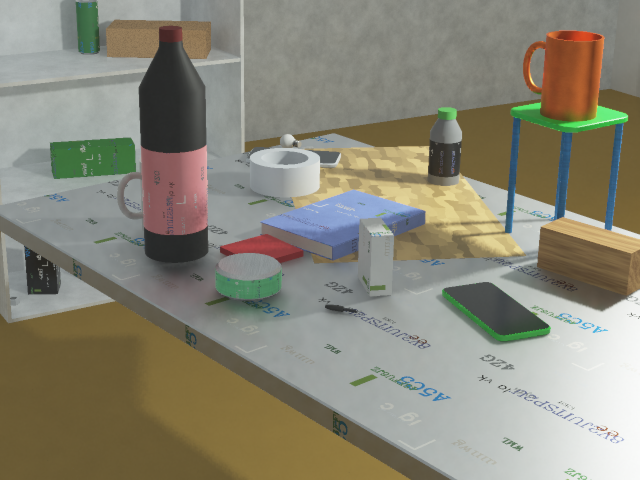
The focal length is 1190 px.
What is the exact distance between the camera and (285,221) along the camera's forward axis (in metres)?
1.709

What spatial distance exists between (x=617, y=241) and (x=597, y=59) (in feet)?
0.825

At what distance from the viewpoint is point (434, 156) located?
6.340ft

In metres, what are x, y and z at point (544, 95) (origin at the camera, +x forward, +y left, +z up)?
(1.637, -0.310, 0.199)

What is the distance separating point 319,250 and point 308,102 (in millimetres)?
2823

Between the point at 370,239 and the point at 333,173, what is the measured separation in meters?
0.518

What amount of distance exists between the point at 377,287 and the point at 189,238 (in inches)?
10.78

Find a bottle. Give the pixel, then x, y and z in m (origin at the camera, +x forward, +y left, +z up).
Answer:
(445, 149), at (1.920, -0.203, 0.146)

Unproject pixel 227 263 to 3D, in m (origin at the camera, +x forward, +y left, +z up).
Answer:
(1.518, 0.118, -0.030)

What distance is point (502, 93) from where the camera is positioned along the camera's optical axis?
489.2cm

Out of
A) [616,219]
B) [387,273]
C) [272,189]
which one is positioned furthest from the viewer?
[616,219]

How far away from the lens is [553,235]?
158.6 cm

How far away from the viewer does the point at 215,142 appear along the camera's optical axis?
3148 millimetres

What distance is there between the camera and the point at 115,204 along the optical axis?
1.830 metres

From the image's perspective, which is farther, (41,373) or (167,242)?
(41,373)

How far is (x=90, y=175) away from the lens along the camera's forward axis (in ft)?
9.695

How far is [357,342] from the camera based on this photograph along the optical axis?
1.388 metres

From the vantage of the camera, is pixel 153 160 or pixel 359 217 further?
pixel 359 217
